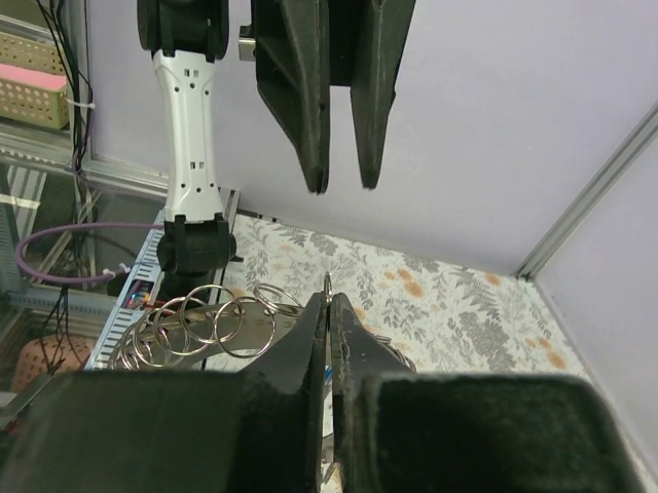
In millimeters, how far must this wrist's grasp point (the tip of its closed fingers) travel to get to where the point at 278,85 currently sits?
105

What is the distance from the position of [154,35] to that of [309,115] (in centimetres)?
38.7

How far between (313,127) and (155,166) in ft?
2.429

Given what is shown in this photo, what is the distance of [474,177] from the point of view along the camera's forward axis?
2.757 feet

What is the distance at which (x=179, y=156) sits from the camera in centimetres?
46.6

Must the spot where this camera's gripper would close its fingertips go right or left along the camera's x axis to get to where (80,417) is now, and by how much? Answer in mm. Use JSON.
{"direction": "left", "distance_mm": 20}

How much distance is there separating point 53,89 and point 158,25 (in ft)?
1.515

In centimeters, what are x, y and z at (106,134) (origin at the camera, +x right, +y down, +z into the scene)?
(-42.0, -21.8, 74.0)

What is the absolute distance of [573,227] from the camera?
35.75 inches

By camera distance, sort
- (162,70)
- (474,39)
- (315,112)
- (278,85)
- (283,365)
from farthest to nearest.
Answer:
(474,39) > (162,70) > (278,85) > (315,112) > (283,365)

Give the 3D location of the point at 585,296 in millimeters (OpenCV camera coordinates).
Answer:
(538, 96, 849)

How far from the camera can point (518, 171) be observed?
2.739 feet

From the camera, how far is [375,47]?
0.149 metres

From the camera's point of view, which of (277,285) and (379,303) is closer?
(277,285)

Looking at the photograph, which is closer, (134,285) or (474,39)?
(134,285)

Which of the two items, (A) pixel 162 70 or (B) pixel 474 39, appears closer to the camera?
(A) pixel 162 70

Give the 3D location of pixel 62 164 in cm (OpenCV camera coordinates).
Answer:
(-49.1, -15.7, 72.3)

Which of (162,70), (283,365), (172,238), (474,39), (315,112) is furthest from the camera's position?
(474,39)

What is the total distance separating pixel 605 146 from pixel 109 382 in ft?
3.242

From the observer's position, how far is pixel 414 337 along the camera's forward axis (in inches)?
27.02

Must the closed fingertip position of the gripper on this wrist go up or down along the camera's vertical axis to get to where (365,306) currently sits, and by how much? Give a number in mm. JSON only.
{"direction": "down", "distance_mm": 78}

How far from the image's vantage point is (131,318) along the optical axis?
53.3cm

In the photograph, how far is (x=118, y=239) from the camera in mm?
671

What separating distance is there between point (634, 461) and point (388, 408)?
84.6 centimetres

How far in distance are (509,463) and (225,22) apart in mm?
524

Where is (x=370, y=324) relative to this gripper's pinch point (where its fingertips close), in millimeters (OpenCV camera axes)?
(64, 104, 526)

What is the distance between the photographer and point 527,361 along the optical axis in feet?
2.412
